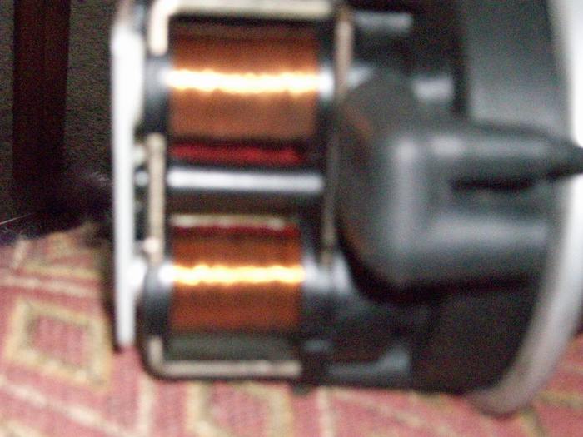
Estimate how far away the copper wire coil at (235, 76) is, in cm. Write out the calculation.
Endpoints: (171, 84), (316, 84)
Actual size ≈ 2.8 cm
Size in pixels = 316 - 171 = 145 px
Focal length ≈ 1110 px
Distance = focal length * actual size / size in pixels = 1110 * 2.8 / 145 = 21.4 cm
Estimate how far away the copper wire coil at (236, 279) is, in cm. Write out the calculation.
Endpoints: (172, 272), (304, 272)
Actual size ≈ 2.8 cm
Size in pixels = 304 - 172 = 132 px
Distance = focal length * actual size / size in pixels = 1110 * 2.8 / 132 = 23.5 cm
